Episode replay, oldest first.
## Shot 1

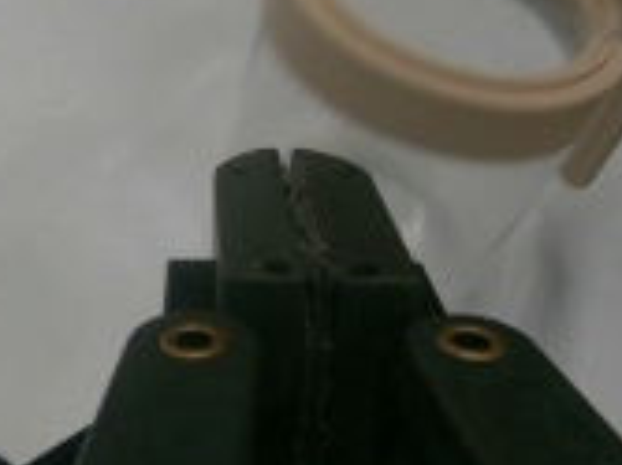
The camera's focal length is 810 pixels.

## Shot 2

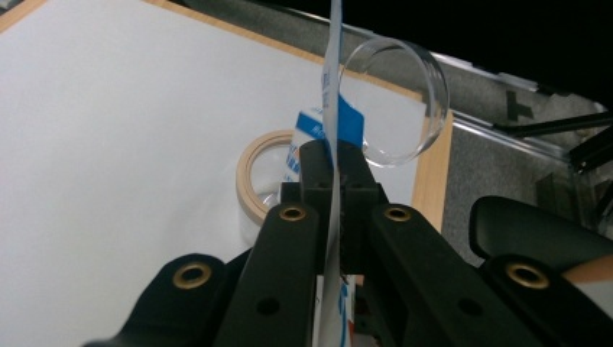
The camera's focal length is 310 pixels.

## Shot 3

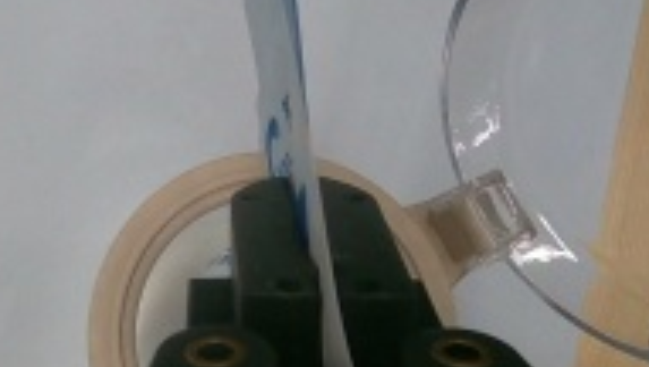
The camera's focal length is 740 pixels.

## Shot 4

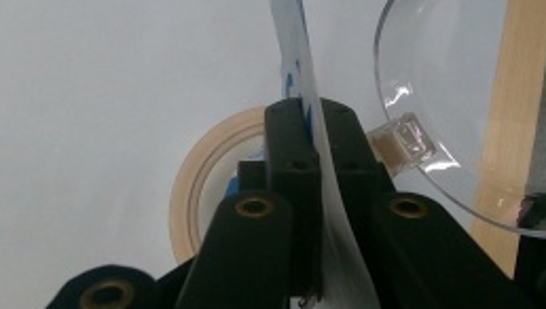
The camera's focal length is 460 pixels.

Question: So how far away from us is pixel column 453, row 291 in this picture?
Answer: Maybe 6.0 cm.

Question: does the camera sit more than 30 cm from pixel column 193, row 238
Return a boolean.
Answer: false

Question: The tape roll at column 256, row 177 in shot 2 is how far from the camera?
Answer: It's 23.3 cm away.

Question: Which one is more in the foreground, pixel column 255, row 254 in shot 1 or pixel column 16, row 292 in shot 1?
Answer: Closer: pixel column 255, row 254 in shot 1

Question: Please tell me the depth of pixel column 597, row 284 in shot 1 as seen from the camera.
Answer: It's 26.5 cm away.

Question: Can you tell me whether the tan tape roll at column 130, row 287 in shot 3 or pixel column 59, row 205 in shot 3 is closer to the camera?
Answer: The tan tape roll at column 130, row 287 in shot 3 is closer.

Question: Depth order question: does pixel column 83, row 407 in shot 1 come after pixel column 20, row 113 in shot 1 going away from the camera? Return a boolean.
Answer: false

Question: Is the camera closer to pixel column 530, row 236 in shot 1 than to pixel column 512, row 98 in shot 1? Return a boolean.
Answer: false

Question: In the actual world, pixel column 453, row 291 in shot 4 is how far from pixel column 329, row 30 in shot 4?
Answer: approx 23.7 cm

